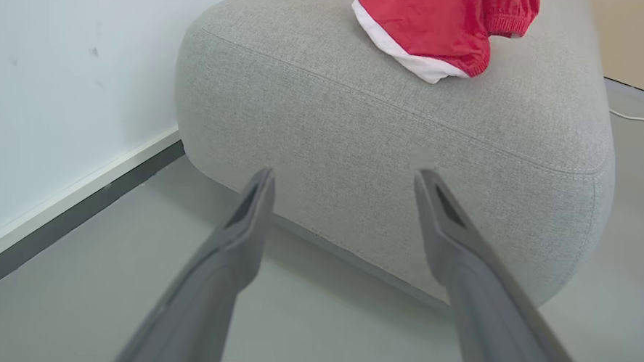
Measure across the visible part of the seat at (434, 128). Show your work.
Physical size: about 51.5 cm
Edge pixels: (177, 113), (613, 139)
Size in the image = sqrt((613 - 177)^2 + (139 - 113)^2) = 437 px
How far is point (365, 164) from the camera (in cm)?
37.4
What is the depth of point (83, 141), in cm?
48.7
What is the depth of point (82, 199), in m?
0.513
